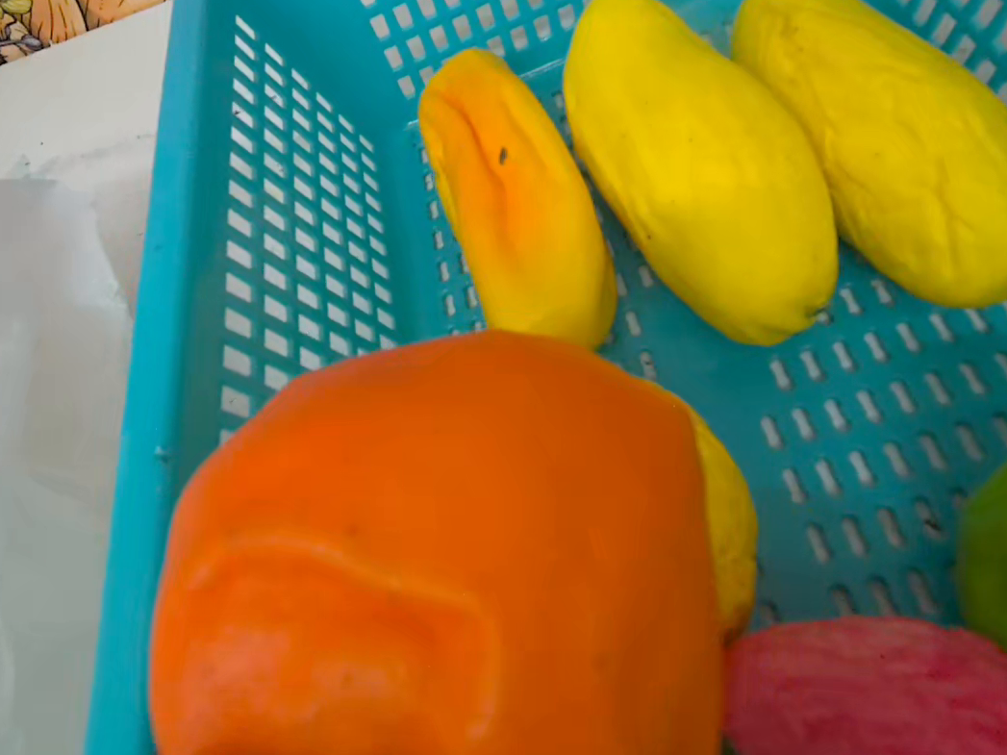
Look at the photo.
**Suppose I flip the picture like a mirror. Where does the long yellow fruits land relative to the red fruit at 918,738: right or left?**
Right

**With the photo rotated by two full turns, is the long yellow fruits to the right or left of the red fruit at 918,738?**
Left

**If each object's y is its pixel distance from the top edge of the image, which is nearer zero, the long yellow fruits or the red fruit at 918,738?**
The long yellow fruits

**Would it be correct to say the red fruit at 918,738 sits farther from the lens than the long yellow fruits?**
No

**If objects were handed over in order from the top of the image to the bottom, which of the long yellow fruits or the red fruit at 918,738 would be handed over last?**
The red fruit

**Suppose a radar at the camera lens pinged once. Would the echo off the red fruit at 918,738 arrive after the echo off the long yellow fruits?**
No

